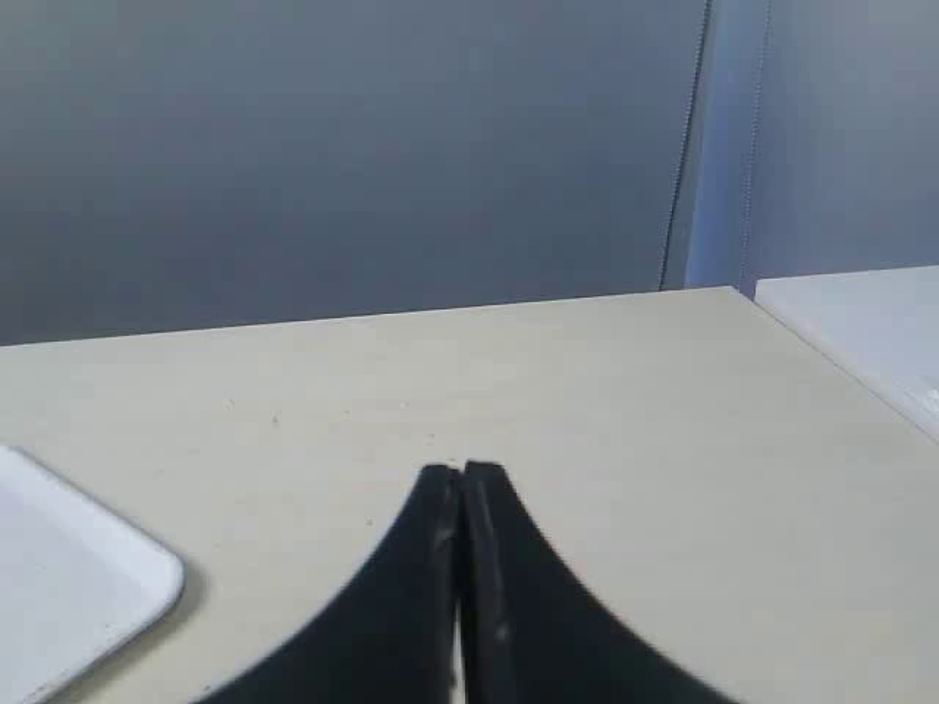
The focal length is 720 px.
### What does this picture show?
It shows a dark gripper over a nearly bare light-coloured tabletop, with white objects at the left and right edges and a grey backdrop behind.

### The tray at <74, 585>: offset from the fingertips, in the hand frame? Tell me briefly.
You'd move 0.208 m to the left, 0.197 m down and 0.219 m forward.

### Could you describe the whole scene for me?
A mostly empty, pale beige surface stretches out in front of a plain grey backdrop, with the dark fingers of a gripper reaching in from the bottom. A white, tray-like object with a rounded corner sits partly in view on the left, and another white, flat-looking object is at the right edge.

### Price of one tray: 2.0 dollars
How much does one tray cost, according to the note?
2.0 dollars

